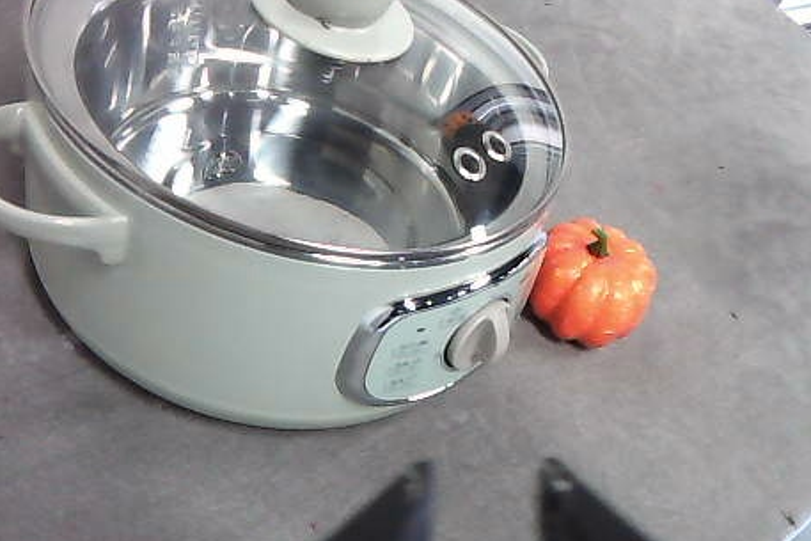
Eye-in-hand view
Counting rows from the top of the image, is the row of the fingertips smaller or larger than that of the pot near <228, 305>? larger
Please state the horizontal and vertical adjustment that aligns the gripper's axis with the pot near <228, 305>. left: 10.2 centimeters, then down: 3.3 centimeters
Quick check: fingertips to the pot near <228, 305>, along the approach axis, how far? 18.5 centimeters
